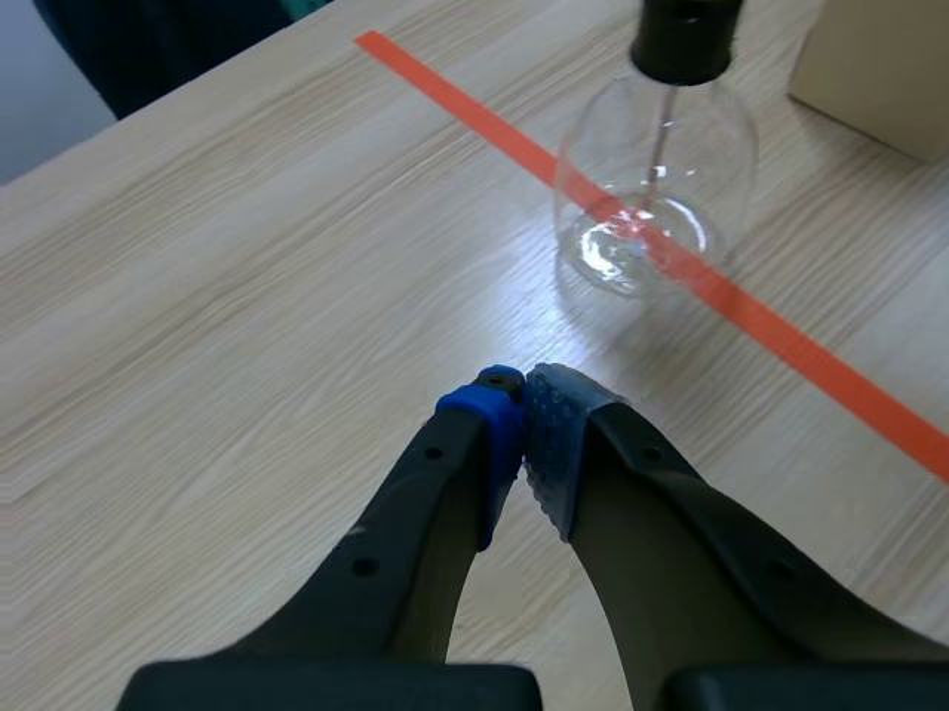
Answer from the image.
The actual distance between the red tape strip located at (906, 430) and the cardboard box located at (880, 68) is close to 20.4 cm.
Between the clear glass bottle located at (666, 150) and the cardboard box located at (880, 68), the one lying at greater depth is the cardboard box.
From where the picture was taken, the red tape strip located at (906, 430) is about 26.2 cm away.
